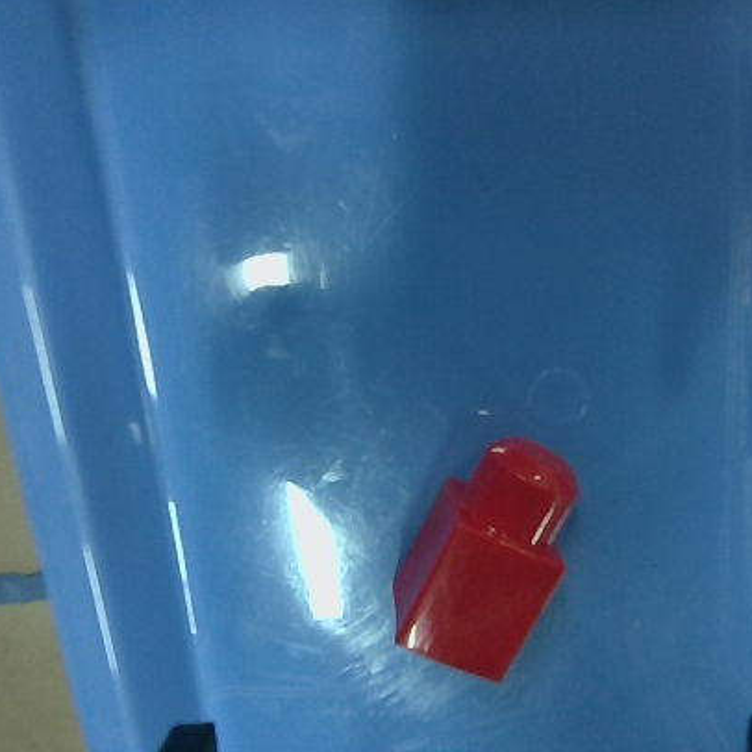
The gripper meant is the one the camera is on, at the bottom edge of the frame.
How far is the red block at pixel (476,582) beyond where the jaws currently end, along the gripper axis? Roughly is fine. 5 centimeters
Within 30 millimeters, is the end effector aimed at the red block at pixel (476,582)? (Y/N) Y
